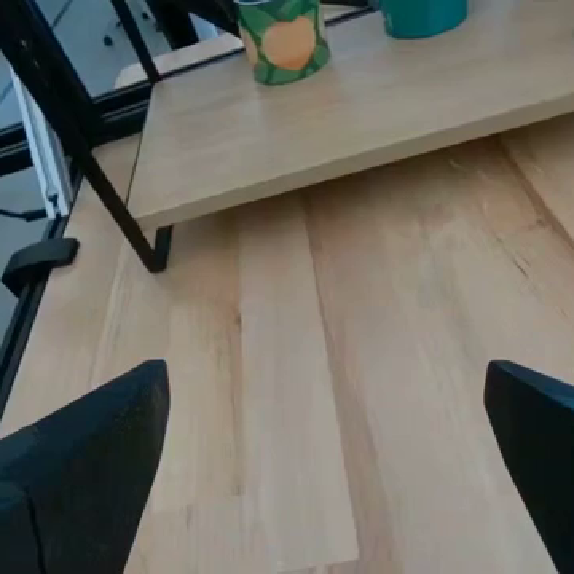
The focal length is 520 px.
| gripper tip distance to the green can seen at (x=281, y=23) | 33.1 cm |
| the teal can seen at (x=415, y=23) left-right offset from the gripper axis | 8.2 cm right |
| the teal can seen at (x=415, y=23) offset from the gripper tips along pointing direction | 32.5 cm |
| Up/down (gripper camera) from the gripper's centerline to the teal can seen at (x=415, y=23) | Up |
